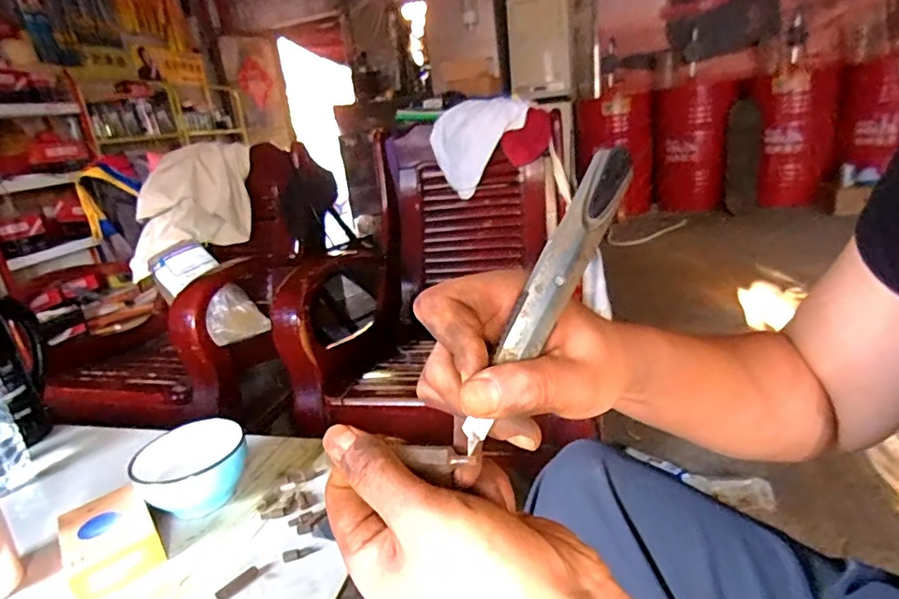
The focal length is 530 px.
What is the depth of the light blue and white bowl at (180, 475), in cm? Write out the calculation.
Opposite edges: (127, 467), (245, 467)
True size across the view ≈ 15.5 cm
Size in pixels = 245 - 127 = 118 px
Depth = focal length × true size / size in pixels = 530 × 15.5 / 118 = 69.6 cm
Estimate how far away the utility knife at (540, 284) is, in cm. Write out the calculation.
Opposite edges: (626, 147), (466, 441)
True size across the view ≈ 14.4 cm
Size in pixels = √((626 - 466)² + (441 - 147)²) = 335 px
Depth = focal length × true size / size in pixels = 530 × 14.4 / 335 = 22.8 cm
